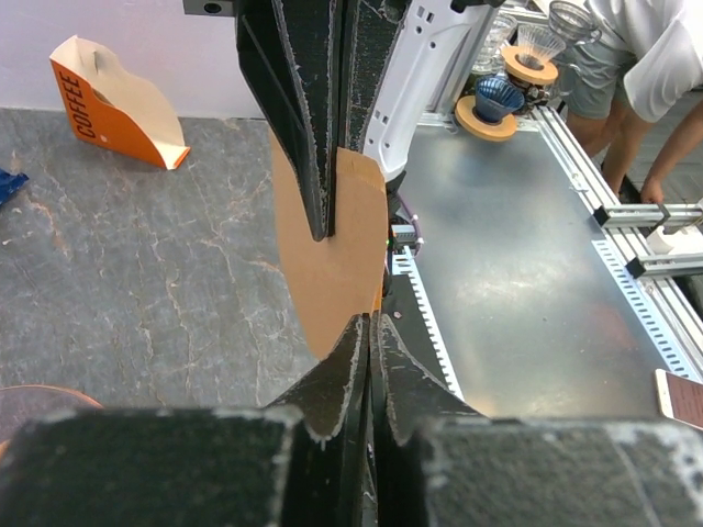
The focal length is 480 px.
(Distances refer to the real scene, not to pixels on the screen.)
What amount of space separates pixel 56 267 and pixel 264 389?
0.271 m

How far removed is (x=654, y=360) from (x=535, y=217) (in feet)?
0.917

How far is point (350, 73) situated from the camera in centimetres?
14.1

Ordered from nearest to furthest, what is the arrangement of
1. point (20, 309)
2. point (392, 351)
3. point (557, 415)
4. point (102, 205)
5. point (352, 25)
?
point (392, 351) → point (352, 25) → point (20, 309) → point (557, 415) → point (102, 205)

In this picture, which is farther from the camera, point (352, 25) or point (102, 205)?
point (102, 205)

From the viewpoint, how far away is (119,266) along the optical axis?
1.838 ft

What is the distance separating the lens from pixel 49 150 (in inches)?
25.12

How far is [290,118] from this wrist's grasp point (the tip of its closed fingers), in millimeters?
76

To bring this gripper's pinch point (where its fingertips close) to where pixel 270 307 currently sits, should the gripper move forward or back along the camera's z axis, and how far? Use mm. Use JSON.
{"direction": "forward", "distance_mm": 424}

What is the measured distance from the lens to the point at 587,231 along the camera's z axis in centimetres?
79.1

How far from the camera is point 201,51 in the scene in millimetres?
706

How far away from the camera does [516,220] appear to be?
2.513 feet

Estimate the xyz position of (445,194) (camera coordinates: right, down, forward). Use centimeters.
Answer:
(15.2, -11.1, 76.1)

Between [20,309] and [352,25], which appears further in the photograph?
[20,309]

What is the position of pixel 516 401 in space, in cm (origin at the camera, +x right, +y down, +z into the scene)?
(20.2, 16.9, 56.9)

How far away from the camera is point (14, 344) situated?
48.4 cm

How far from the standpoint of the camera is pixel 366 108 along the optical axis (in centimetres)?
14.8

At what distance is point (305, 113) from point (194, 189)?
549mm

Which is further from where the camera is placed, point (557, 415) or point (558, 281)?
point (558, 281)

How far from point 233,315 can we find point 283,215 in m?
0.373

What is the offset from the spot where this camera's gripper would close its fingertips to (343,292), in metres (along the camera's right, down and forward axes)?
(-0.009, -0.008, 0.026)

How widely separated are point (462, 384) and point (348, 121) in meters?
0.479

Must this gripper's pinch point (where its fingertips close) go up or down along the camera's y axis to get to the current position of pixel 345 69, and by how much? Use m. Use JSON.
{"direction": "up", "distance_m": 0.076}

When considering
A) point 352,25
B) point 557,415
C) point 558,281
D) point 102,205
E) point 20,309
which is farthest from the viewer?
point 558,281

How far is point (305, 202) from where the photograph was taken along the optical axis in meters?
0.169

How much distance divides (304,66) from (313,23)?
0.012 metres

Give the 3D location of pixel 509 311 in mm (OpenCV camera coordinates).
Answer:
(220, 66, 649)
